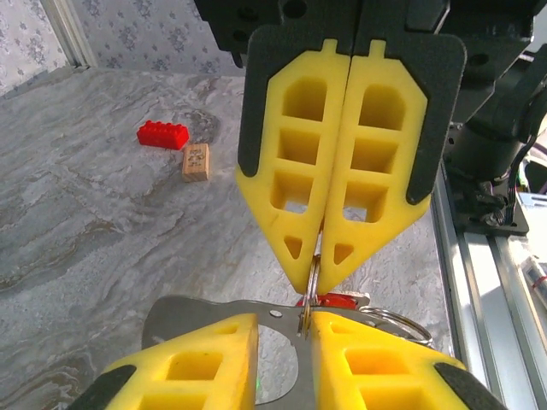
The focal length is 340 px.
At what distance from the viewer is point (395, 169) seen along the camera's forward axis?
0.084 meters

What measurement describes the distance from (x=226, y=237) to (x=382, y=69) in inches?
11.25

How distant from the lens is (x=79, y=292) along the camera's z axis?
306 millimetres

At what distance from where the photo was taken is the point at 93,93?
0.596 meters

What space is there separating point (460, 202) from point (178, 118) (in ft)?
1.354

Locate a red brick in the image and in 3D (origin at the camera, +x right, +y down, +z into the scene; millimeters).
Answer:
[162,133], at (-157, -98, 457)

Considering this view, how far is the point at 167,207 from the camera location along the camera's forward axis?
0.383m

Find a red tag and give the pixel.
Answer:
[342, 300]

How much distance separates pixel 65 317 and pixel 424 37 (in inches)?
13.14

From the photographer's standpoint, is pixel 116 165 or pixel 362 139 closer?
pixel 362 139

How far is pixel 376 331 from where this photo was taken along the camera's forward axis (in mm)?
77

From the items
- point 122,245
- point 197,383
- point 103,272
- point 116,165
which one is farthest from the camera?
point 116,165

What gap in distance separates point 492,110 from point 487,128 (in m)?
0.026

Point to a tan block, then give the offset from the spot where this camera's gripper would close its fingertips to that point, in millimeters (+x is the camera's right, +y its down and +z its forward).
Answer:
[197, 161], offset (-102, -91, 328)

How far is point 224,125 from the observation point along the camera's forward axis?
507 millimetres

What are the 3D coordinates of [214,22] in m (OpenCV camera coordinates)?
(-0.020, -0.059, 0.107)

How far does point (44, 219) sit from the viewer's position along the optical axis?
375mm

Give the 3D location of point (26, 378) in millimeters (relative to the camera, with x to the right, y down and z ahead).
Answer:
(-192, 132, 254)

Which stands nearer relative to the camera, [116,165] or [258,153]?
[258,153]

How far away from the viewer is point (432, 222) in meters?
0.356
